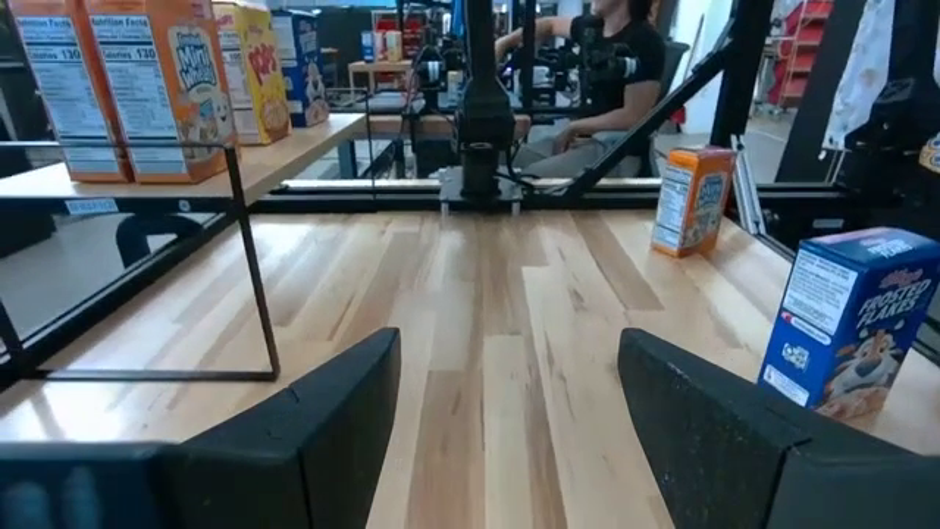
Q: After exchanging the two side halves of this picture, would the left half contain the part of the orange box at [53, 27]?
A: no
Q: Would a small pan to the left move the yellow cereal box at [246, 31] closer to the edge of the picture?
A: no
